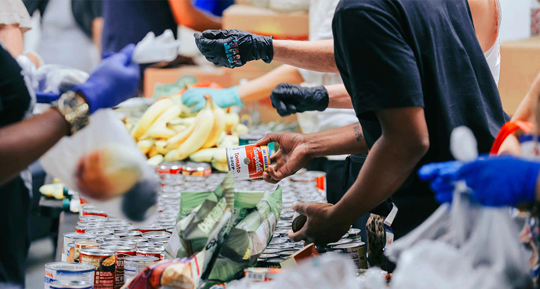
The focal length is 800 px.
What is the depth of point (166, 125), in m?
2.874
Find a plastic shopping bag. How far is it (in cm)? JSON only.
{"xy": [113, 163], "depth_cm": 165.6}
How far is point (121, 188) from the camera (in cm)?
165.2
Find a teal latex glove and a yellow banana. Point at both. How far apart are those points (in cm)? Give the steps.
Teal latex glove: pixel (216, 95), depth ≈ 299.6 cm
Yellow banana: pixel (197, 132), depth ≈ 272.6 cm
Offset across the image ≈ 15.0 cm
Depth offset = 299.6 - 272.6 = 27.0 cm
Distance = √(offset across the image² + depth offset²) = √(15.0² + 27.0²) = 30.9 cm
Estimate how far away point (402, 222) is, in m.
1.809
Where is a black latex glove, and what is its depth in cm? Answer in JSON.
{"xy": [234, 47], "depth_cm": 200.1}
